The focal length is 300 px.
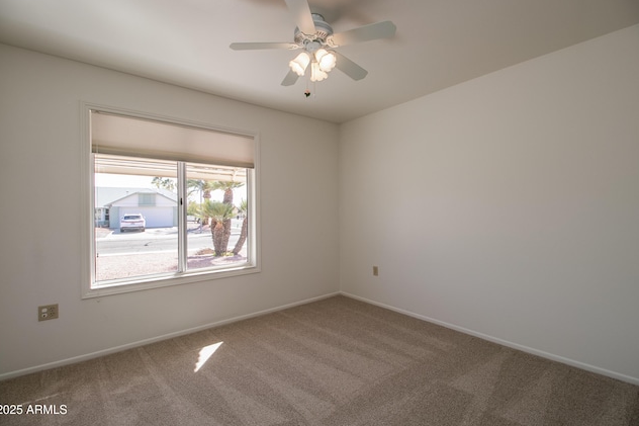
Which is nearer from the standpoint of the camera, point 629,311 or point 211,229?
point 629,311

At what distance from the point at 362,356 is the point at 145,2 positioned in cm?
298

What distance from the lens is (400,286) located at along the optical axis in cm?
364

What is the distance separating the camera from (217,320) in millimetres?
3287

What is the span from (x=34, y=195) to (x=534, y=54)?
13.6ft

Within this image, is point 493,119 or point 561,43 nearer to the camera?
point 561,43

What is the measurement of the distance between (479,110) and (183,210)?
3.12 metres

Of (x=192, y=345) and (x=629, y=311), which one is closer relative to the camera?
(x=629, y=311)

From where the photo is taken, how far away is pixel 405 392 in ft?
6.88

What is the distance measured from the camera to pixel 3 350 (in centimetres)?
225

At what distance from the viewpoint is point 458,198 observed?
10.2ft

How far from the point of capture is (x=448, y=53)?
2436 mm

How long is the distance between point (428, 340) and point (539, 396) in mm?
959

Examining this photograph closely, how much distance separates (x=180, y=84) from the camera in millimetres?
2990

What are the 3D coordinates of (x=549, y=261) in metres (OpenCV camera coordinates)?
(1.91, 0.40, 2.52)

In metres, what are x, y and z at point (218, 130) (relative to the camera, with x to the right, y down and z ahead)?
(-1.10, -0.91, 3.31)

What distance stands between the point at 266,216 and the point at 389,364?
2083 millimetres

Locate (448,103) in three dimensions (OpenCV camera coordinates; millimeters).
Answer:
(1345, -1138, 3161)

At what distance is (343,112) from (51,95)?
2885 millimetres

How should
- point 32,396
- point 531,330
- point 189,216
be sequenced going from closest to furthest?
1. point 32,396
2. point 531,330
3. point 189,216

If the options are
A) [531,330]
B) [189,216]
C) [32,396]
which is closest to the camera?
[32,396]

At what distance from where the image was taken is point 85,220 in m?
2.54

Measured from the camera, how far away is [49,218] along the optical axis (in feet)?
7.91
